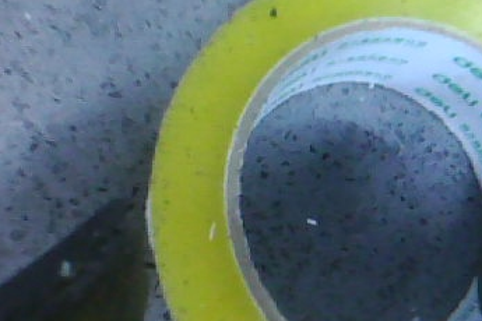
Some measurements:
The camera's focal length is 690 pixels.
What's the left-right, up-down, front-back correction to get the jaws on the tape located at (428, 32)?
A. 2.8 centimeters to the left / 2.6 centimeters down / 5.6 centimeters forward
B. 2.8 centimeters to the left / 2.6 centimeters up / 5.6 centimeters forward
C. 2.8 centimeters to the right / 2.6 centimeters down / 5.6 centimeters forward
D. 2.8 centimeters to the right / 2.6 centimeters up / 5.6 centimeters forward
D
